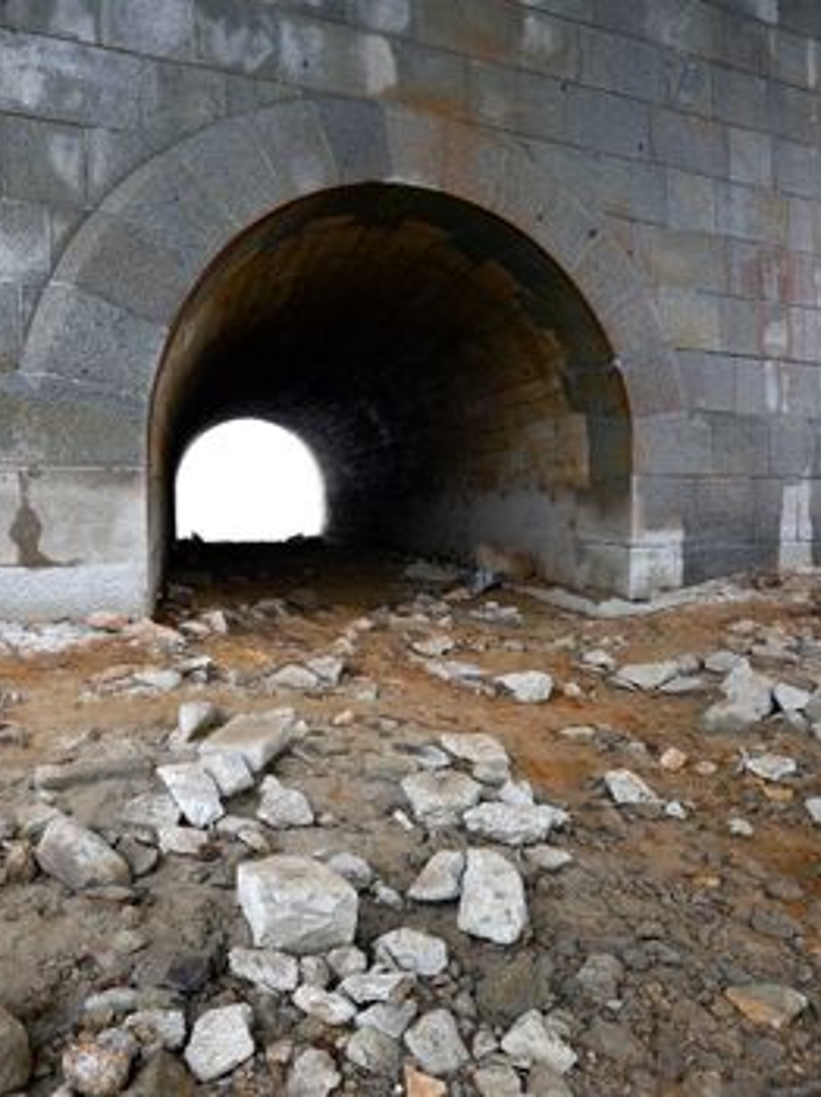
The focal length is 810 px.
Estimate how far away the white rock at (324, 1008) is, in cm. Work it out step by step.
Opposite edges: (294, 992), (354, 1019)
True span ~ 12.7 cm
Span in pixels = sqrt((354 - 294)**2 + (1019 - 992)**2) = 66 px
Distance from the camera = focal length * true span / span in pixels = 810 * 12.7 / 66 = 155.9 cm
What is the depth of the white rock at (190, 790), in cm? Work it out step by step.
Opposite edges: (174, 762), (213, 824)
True span ~ 19.7 cm
Span in pixels = sqrt((213 - 174)**2 + (824 - 762)**2) = 73 px
Distance from the camera = focal length * true span / span in pixels = 810 * 19.7 / 73 = 218.6 cm
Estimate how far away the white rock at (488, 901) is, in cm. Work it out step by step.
Opposite edges: (492, 848), (492, 944)
True span ~ 21.5 cm
Span in pixels = 944 - 848 = 96 px
Distance from the camera = focal length * true span / span in pixels = 810 * 21.5 / 96 = 181.4 cm
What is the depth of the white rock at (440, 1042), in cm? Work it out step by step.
Opposite edges: (422, 1014), (452, 1075)
True span ~ 12.6 cm
Span in pixels = sqrt((452 - 422)**2 + (1075 - 1014)**2) = 68 px
Distance from the camera = focal length * true span / span in pixels = 810 * 12.6 / 68 = 150.1 cm
